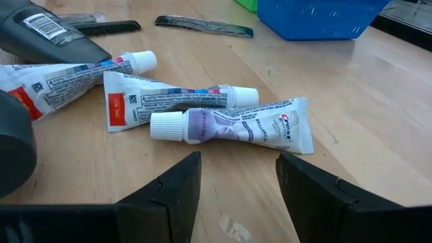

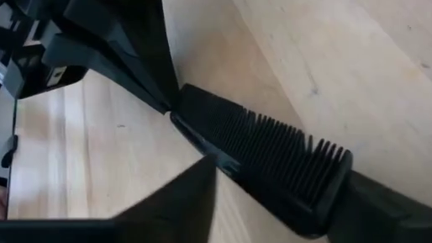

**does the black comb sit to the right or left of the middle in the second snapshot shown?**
right

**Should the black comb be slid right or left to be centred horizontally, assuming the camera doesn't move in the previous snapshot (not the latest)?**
right

